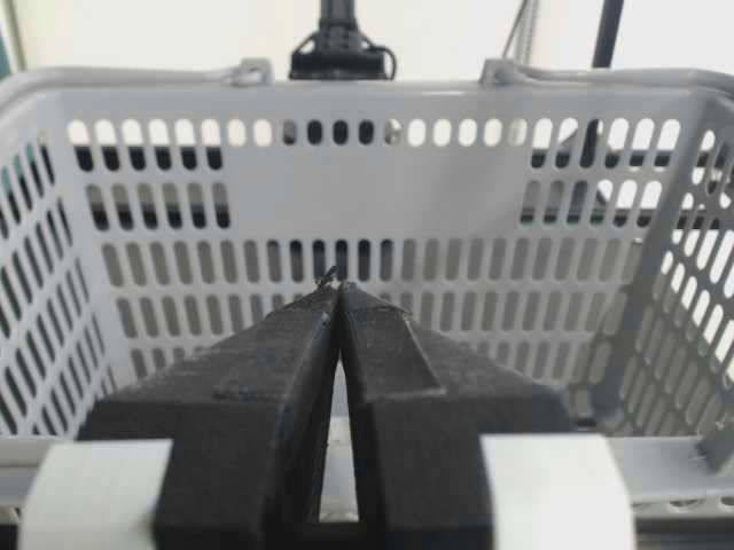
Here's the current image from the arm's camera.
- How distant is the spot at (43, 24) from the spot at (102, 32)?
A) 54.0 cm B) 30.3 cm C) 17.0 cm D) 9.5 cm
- D) 9.5 cm
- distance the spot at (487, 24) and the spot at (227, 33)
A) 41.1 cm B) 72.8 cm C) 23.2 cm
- A) 41.1 cm
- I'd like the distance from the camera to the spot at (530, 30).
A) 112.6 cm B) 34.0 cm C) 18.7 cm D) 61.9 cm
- A) 112.6 cm
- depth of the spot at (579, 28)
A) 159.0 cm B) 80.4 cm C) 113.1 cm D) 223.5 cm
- C) 113.1 cm
